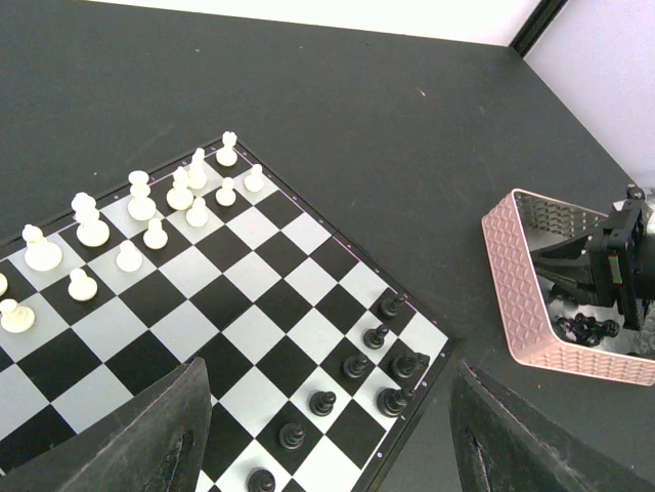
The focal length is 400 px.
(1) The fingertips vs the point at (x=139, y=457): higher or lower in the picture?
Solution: higher
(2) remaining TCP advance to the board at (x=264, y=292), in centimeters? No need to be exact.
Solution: 18
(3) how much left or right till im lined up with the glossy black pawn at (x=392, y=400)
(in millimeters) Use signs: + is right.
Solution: 40
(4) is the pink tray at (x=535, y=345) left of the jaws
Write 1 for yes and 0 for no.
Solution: 0
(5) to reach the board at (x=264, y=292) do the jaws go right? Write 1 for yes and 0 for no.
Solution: 0
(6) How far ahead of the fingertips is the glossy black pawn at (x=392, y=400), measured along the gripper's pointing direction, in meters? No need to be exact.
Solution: 0.13
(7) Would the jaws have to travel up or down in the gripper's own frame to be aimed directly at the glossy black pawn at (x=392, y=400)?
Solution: down
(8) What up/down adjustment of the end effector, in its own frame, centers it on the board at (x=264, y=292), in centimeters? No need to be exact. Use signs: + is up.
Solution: -9
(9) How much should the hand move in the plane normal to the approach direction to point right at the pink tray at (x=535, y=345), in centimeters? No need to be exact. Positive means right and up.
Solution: [17, -14]
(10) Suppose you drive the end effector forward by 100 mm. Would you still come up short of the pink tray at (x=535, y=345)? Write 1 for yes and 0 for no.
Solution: 1
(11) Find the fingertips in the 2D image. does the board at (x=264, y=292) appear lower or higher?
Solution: higher
